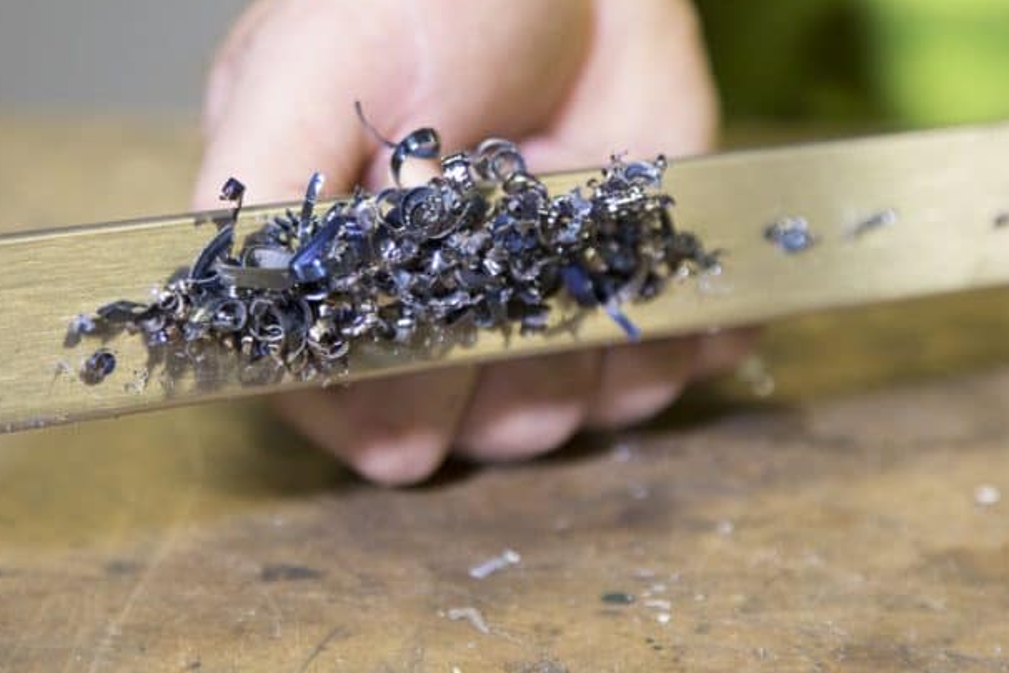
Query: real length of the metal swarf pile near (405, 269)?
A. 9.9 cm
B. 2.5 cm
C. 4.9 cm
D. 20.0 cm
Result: A. 9.9 cm
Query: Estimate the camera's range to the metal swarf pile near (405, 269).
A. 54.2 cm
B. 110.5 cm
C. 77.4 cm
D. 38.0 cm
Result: D. 38.0 cm
